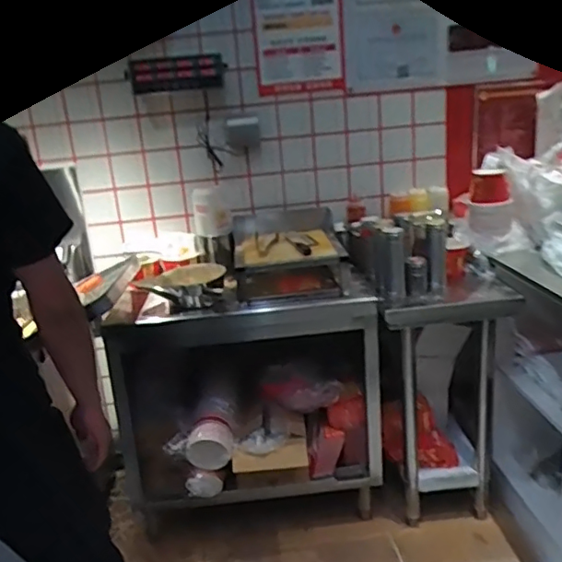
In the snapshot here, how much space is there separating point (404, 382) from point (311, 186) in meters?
0.738

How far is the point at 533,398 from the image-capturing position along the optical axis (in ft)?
5.405

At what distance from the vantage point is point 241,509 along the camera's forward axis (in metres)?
1.768

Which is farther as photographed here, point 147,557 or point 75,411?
point 147,557

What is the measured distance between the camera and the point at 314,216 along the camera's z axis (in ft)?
6.825

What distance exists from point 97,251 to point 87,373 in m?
0.914

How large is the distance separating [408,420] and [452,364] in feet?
0.942

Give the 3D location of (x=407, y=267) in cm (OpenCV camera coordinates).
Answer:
(35.1, -3.7, 161.1)

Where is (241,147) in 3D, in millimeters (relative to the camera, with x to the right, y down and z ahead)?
(-128, -435, 1899)

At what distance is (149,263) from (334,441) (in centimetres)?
80.7

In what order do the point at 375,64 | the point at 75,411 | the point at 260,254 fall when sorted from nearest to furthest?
the point at 75,411
the point at 260,254
the point at 375,64

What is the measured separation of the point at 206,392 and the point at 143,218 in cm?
61.4

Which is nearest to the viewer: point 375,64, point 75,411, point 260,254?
point 75,411

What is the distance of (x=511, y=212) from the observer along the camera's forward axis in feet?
5.651

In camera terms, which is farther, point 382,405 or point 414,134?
point 414,134

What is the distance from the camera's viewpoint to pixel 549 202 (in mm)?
1735

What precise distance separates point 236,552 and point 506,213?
130.7 centimetres

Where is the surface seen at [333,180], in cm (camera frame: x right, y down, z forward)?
(17.9, -34.7, 199.9)

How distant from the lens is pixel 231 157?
1897 mm

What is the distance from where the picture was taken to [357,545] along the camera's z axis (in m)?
1.770

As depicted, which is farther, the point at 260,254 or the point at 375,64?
the point at 375,64

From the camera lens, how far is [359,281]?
5.752 feet

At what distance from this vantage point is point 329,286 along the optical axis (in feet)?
5.757
